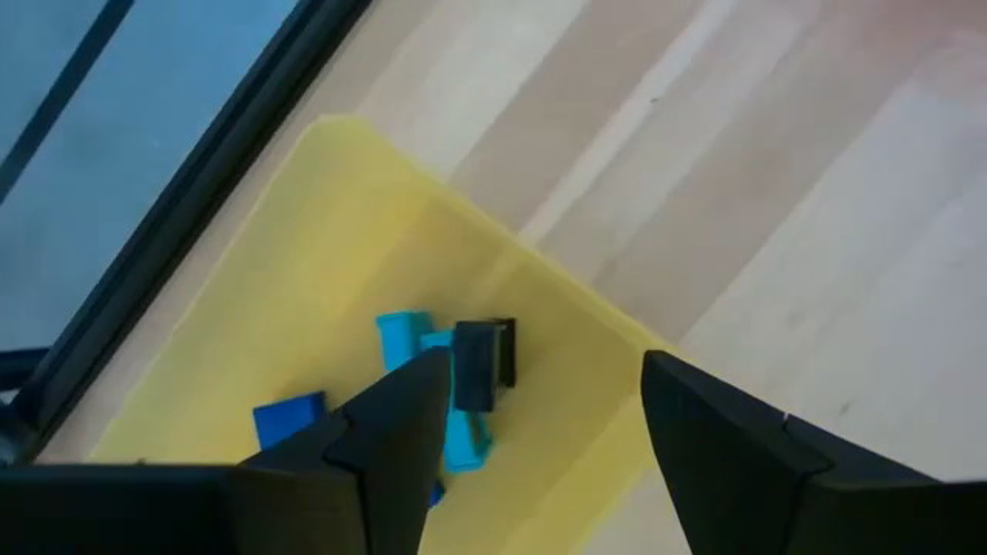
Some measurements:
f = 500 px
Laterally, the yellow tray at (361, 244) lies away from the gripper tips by 85 mm to the left.
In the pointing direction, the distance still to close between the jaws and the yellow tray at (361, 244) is 164 mm.
